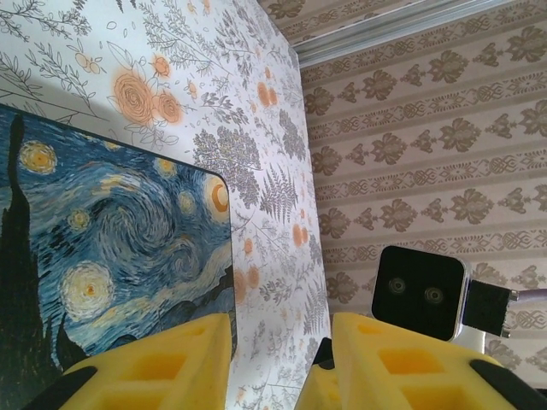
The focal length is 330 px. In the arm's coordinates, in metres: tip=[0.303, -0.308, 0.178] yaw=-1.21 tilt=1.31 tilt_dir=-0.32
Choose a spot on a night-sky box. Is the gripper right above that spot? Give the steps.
Night-sky box: pixel (129, 256)
Spot straight below the gripper: (74, 333)
Error right in the image ≈ 0.018 m
Error up in the image ≈ 0.034 m
Image right, in the arm's axes = (cos(yaw), sin(yaw)) = (cos(-1.21), sin(-1.21)) = (0.353, -0.936)
Image up, in the arm's axes = (-sin(yaw), cos(yaw)) = (0.936, 0.353)
Move = error right * image right + error up * image up = 0.018 * (0.353, -0.936) + 0.034 * (0.936, 0.353) = (0.038, -0.005) m
Goal = tip + move = (0.303, -0.308) + (0.038, -0.005) = (0.341, -0.313) m
Distance to move = sqrt(0.038^2 + (-0.005)^2) = 0.038 m
Lined up (within 0.02 m)? 0.038 >= 0.02, so no
